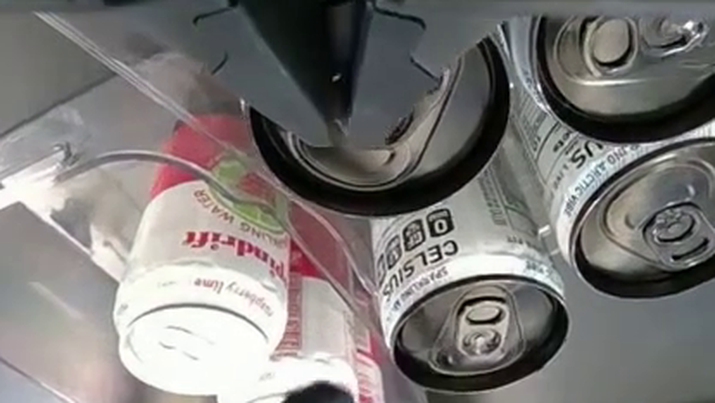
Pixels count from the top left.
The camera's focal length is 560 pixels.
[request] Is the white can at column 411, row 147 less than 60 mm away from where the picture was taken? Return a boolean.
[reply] false
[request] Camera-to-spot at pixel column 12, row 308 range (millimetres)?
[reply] 354 mm
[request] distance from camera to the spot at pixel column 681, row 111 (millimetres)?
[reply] 111 mm
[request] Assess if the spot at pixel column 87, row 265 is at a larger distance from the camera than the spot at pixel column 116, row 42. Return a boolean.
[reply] true
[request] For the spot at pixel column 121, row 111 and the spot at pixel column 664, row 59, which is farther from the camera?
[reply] the spot at pixel column 121, row 111
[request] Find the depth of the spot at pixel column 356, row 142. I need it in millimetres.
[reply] 104 mm
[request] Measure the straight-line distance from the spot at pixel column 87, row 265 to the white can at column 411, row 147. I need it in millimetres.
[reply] 278 mm
